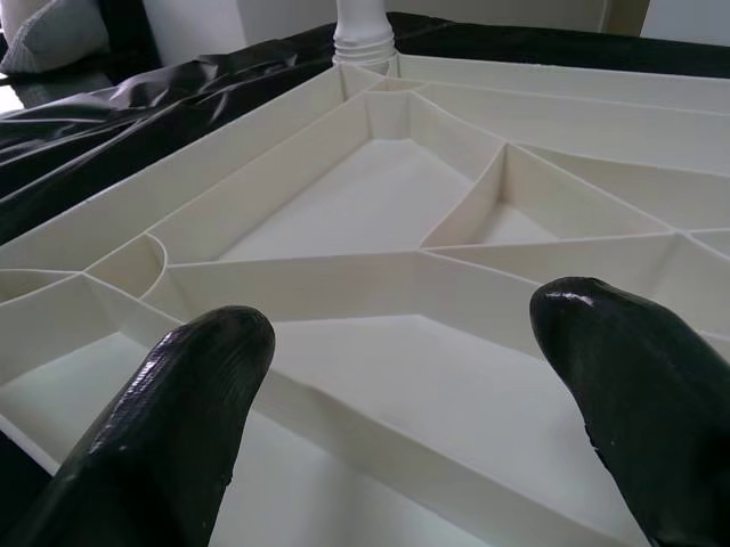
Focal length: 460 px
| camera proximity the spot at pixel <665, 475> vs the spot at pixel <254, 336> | the spot at pixel <665, 475> |
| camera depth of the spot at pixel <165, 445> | 2.4 inches |
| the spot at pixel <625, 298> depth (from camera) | 3.1 inches |
